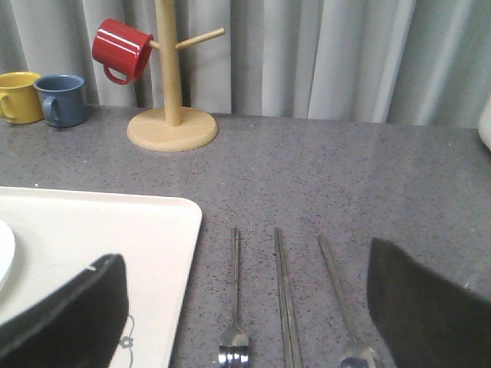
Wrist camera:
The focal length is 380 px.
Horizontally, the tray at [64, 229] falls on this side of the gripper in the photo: left
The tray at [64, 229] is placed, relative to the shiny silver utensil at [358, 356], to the left in this shot.
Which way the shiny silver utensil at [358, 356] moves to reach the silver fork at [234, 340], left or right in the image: left.
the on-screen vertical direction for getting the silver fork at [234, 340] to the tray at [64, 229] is up
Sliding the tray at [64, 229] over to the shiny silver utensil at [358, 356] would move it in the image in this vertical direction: down.
